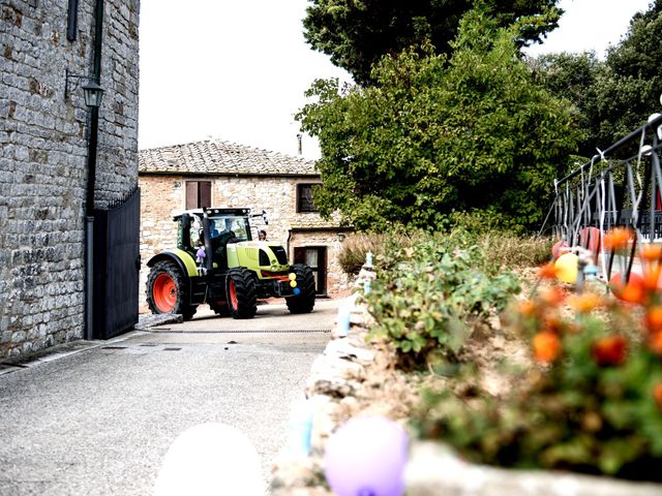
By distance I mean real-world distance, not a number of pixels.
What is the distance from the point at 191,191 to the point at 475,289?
23.0 meters

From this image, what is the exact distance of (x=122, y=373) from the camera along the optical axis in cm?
770

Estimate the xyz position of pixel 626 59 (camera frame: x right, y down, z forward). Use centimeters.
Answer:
(1148, -734, 2855)

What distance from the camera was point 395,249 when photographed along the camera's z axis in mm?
8312

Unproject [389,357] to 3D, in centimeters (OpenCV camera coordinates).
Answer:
(30, 57, 381)

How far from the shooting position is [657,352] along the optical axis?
1.55 metres

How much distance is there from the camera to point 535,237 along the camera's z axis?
11.5 meters

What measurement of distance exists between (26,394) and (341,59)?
1632 centimetres

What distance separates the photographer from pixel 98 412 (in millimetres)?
5949

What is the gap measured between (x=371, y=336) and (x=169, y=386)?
362 cm

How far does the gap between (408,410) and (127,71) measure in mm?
10586

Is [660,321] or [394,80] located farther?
[394,80]

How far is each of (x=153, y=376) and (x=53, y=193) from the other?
3.37 metres

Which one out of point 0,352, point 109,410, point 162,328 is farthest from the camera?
point 162,328

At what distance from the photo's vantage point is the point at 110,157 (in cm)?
1144

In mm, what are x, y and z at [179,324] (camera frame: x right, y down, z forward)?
(-2906, 1478, 14086)

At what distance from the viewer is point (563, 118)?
14.4 meters

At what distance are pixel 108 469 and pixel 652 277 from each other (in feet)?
12.1

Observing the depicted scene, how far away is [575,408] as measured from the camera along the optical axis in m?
1.60

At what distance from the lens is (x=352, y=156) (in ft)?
50.1

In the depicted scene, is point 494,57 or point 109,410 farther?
point 494,57

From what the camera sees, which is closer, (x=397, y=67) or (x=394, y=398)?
(x=394, y=398)

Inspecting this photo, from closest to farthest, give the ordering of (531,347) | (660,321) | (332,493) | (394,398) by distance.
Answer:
(660,321) < (531,347) < (332,493) < (394,398)
